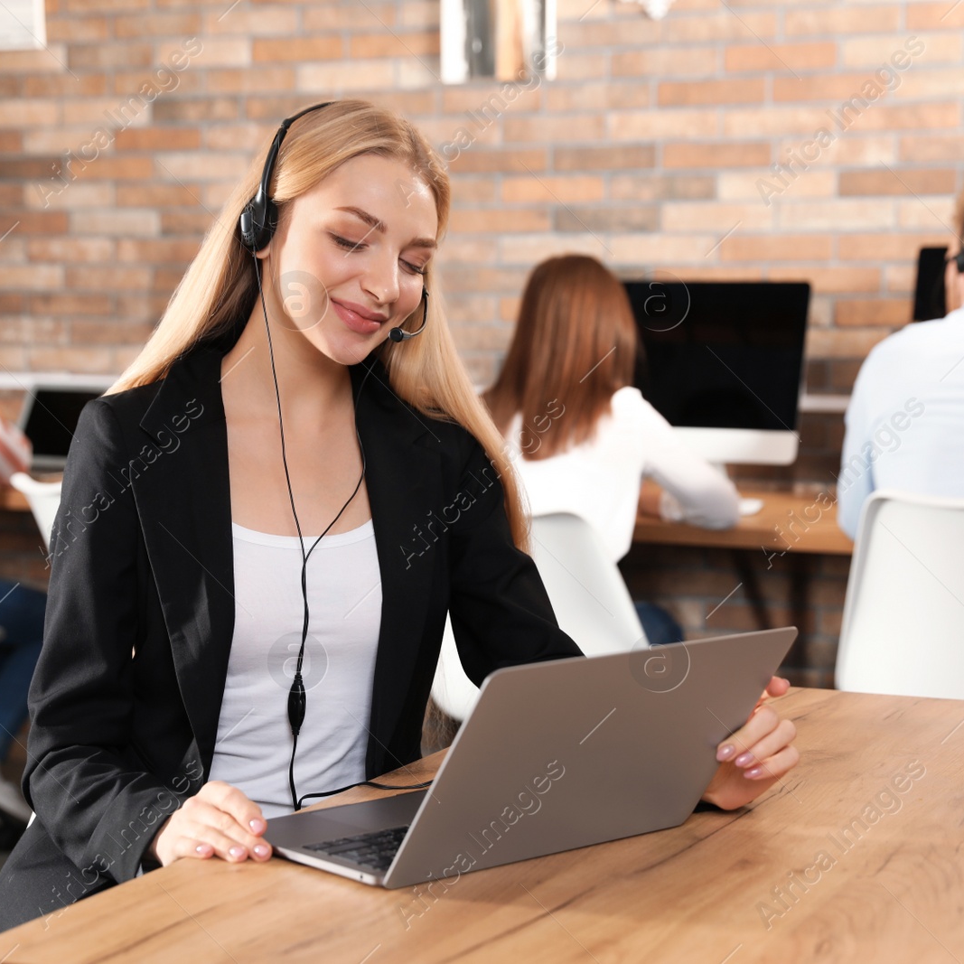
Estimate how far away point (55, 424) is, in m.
3.814
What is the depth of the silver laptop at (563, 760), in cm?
95.5
